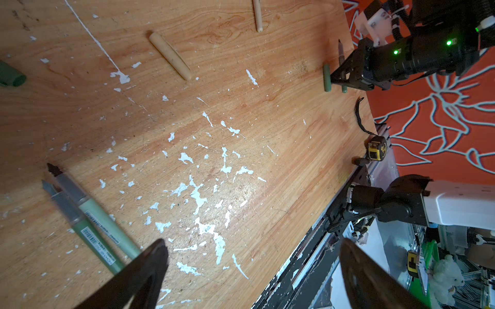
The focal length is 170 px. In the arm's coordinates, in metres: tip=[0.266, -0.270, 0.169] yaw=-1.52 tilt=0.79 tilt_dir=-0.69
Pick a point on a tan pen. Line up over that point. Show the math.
Tan pen: at (256, 15)
Spot straight below the gripper: (183, 201)
Offset right in the image ≈ 0.106 m
Offset up in the image ≈ 0.276 m
Image right, in the arm's axes = (cos(yaw), sin(yaw)) = (cos(-1.52), sin(-1.52)) = (0.051, -0.999)
Image up, in the arm's axes = (-sin(yaw), cos(yaw)) = (0.999, 0.051)
Move = offset right × image right + offset up × image up = 0.106 × (0.051, -0.999) + 0.276 × (0.999, 0.051) = (0.281, -0.092) m
Goal = tip + move = (0.266, -0.270) + (0.281, -0.092) = (0.547, -0.362) m
Length of the move = √(0.281² + (-0.092)²) = 0.296 m
Lined up before moving (within 0.02 m)? 0.296 ≥ 0.02, so no
